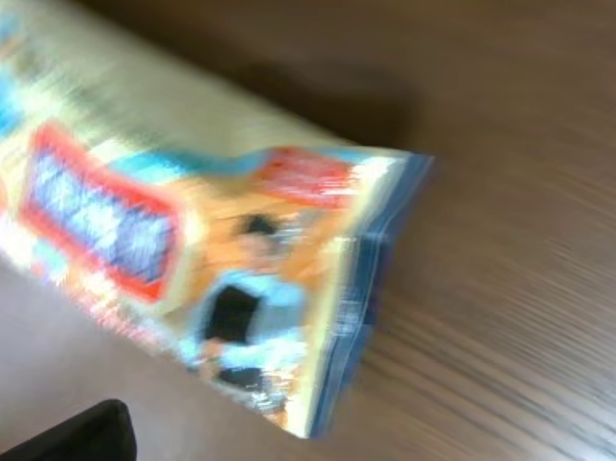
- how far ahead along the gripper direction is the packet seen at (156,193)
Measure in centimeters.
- The packet seen at (156,193) is 10.8 centimeters ahead.
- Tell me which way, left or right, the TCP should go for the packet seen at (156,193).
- Going by the photo, left.
